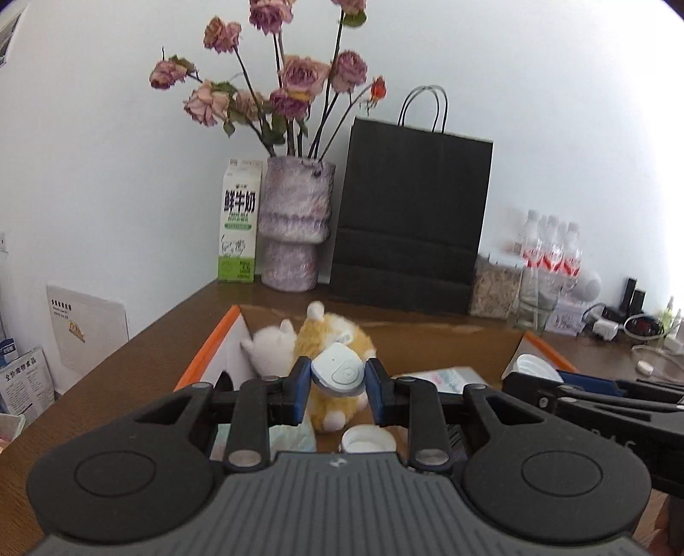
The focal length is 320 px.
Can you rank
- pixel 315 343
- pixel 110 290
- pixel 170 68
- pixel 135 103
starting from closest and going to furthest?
pixel 315 343
pixel 170 68
pixel 135 103
pixel 110 290

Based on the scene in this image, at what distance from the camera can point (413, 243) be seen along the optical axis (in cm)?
54.4

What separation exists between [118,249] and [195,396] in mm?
845

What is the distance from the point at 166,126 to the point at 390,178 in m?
0.546

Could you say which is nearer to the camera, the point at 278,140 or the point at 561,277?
the point at 278,140

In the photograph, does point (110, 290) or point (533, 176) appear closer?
point (533, 176)

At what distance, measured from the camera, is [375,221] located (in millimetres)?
541

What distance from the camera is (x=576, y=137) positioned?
548 mm

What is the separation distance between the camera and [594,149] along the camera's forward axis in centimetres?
54.8

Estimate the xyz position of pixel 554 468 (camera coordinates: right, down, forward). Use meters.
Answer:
(0.044, 0.037, 0.047)

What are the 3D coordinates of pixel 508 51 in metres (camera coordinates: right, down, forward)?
(0.390, -0.540, 0.509)

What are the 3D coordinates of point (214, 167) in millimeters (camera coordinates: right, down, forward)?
(-278, -264, 640)

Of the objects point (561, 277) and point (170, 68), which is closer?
point (170, 68)

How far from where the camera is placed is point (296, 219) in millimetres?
537

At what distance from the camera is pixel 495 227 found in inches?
24.82

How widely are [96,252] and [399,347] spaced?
2.856 feet

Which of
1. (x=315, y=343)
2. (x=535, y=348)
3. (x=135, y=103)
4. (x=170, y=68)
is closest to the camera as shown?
(x=315, y=343)

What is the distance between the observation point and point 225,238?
576mm

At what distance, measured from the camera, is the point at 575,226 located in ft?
1.905

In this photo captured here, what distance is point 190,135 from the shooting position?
620 millimetres

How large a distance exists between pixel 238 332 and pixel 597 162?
0.858 m

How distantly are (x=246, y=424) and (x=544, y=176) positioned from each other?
2.509 feet

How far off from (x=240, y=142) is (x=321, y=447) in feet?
2.039
